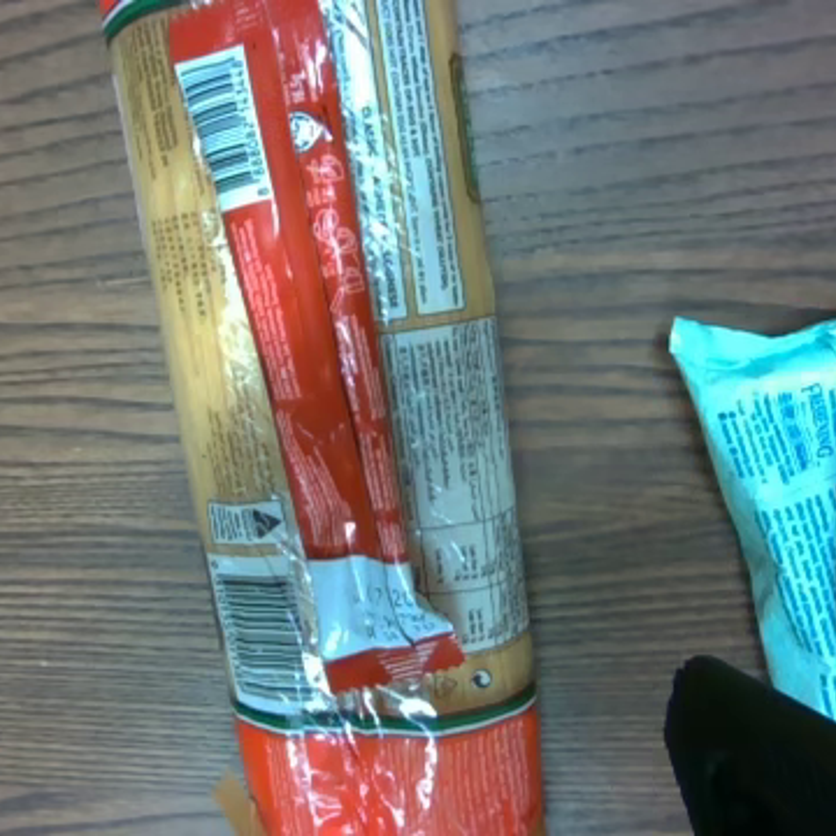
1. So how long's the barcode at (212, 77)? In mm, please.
About 33 millimetres.
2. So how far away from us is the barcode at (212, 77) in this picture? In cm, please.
Looks like 16.1 centimetres.
